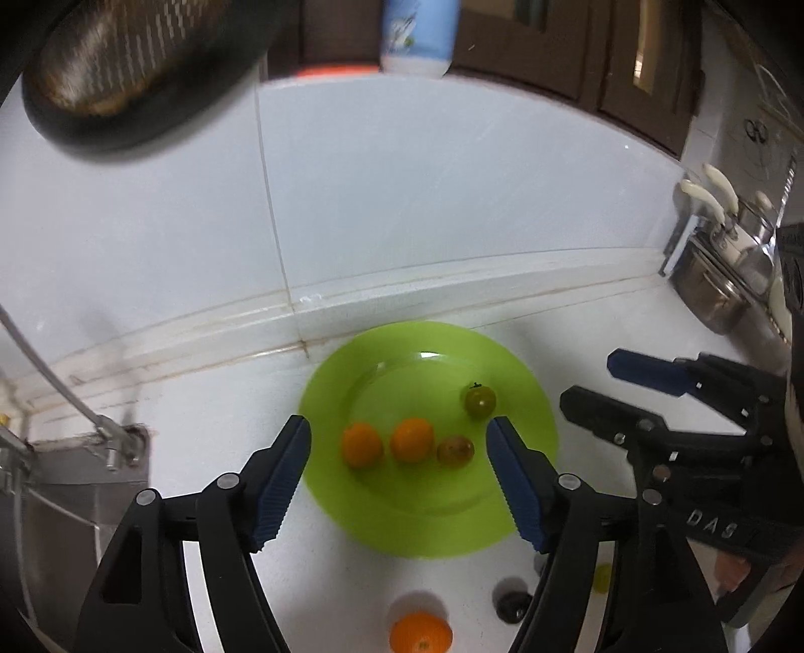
For my lab report, what is the width of the orange at (411, 440), in inches? Leave out the unit.

1.3

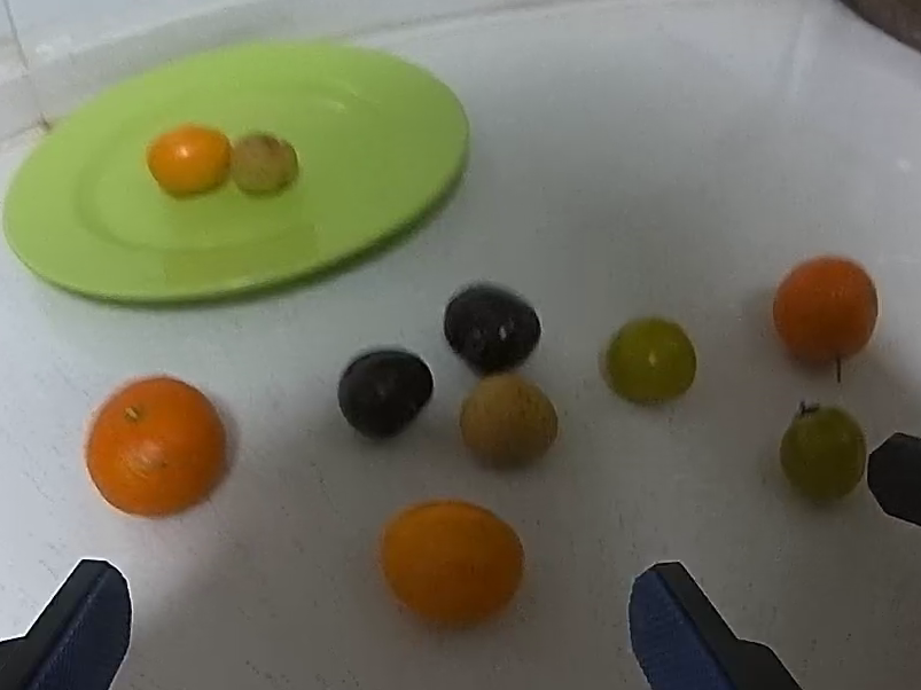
For my lab report, what is the width of the brown fruit at (512, 425), in inches? Leave out the unit.

1.1

